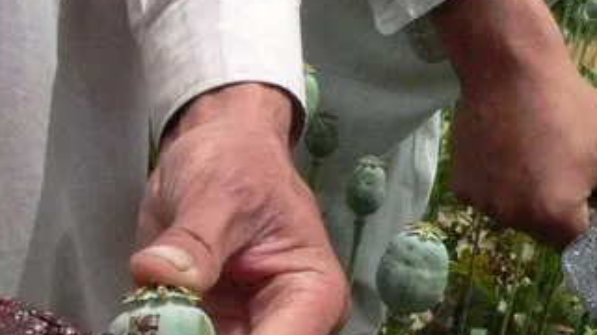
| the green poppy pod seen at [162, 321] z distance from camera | 92.7 cm. |
